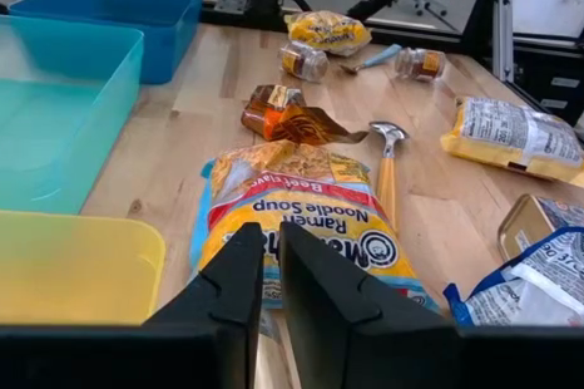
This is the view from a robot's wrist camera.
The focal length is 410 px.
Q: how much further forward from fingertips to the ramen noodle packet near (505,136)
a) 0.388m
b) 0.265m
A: b
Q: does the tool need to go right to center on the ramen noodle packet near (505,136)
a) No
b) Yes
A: b
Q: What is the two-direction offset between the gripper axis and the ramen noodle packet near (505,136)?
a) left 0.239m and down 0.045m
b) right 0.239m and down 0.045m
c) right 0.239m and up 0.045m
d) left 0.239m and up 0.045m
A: b
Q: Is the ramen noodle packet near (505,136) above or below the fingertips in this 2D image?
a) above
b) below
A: a
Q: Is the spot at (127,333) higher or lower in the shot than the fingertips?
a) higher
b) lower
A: b
